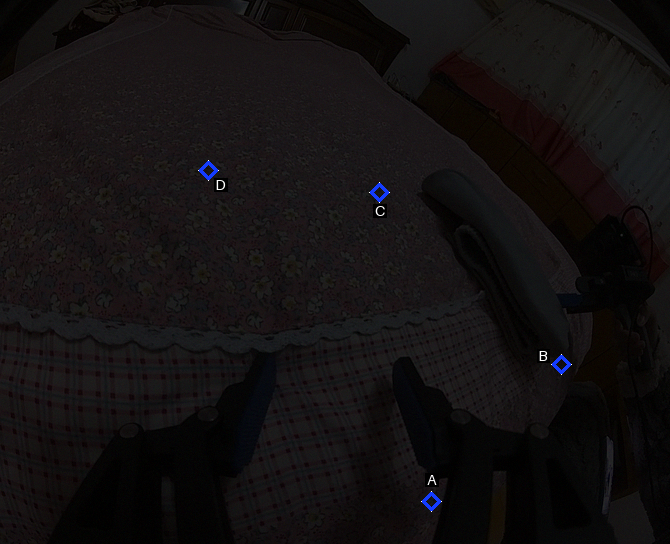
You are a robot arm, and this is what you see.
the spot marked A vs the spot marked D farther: the spot marked D
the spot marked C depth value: 27 cm
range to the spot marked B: 27 cm
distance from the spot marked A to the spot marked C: 26 cm
